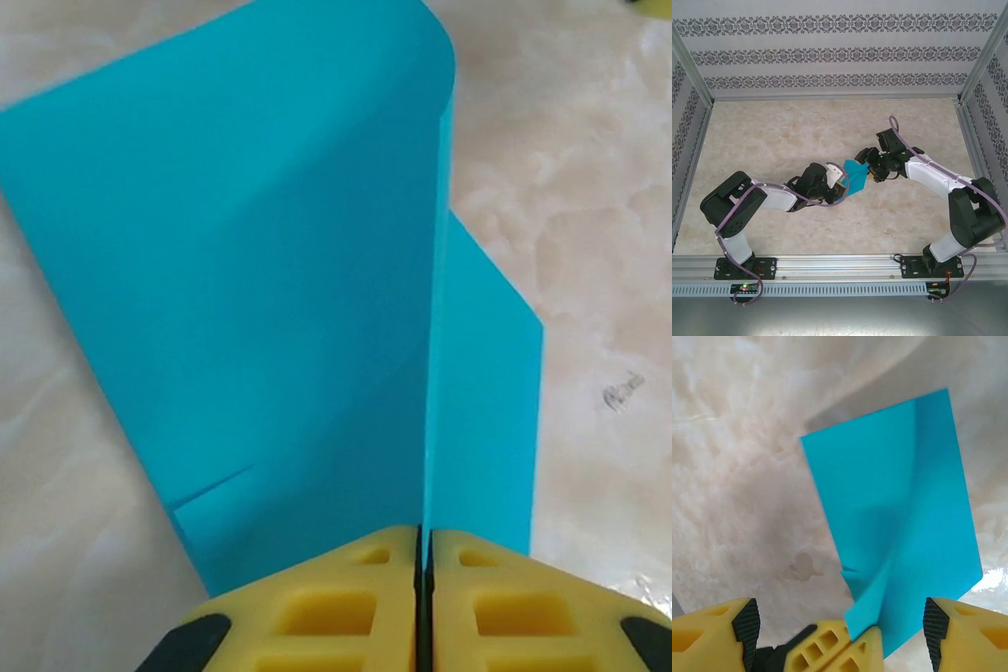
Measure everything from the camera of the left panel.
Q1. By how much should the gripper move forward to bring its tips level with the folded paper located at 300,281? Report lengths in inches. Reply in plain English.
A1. The gripper's remaining advance to be level with the folded paper located at 300,281 is 2.3 in.

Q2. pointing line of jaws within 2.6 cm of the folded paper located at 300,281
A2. no

